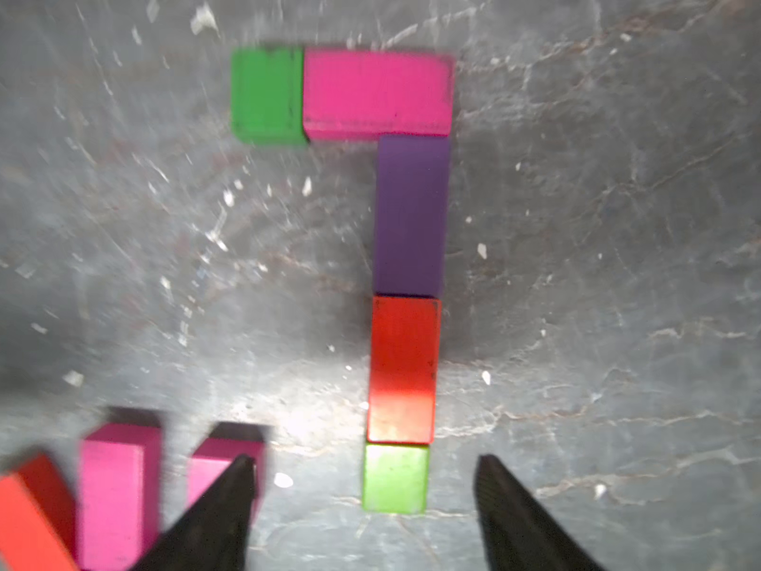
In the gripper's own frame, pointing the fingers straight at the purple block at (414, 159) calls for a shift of 1.6 centimetres to the right and 7.3 centimetres up.
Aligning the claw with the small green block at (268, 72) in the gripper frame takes 4.2 centimetres to the left and 10.2 centimetres up.
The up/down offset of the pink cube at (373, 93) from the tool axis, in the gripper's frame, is 9.5 centimetres up.
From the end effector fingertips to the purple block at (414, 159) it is 10.7 centimetres.
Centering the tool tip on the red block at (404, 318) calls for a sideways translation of 1.3 centimetres to the right.
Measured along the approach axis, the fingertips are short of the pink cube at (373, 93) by 8.5 centimetres.
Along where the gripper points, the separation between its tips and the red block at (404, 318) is 5.4 centimetres.
